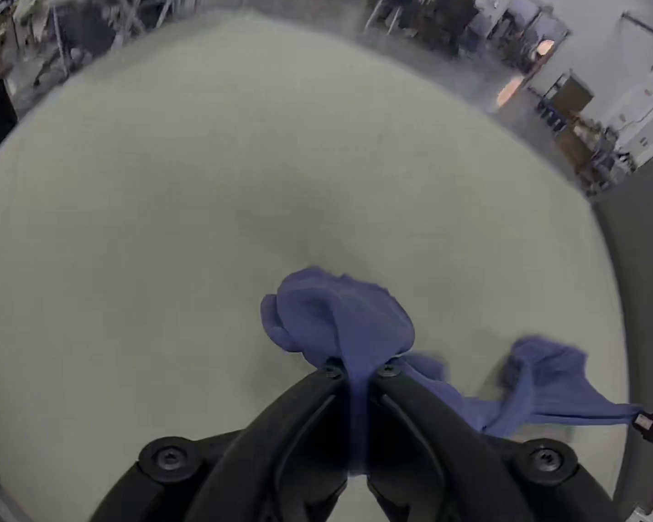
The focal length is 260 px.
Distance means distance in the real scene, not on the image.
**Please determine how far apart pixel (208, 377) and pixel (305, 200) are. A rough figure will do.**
I get 10 inches.

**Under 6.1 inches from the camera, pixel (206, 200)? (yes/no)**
no

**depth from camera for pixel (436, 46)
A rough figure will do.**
Approximately 106 inches.

